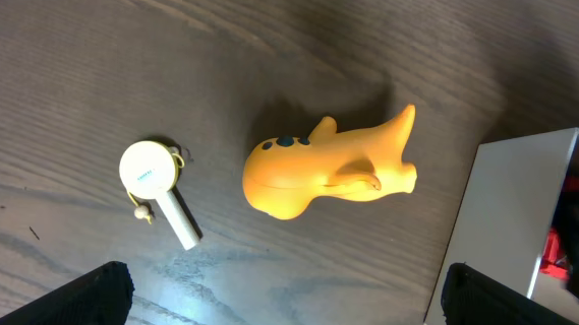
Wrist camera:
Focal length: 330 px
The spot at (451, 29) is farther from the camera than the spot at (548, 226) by 117 mm.
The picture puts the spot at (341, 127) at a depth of 319 mm.
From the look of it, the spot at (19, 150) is 281 mm from the camera.
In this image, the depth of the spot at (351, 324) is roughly 308 mm.
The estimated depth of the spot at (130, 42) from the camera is 300 mm.
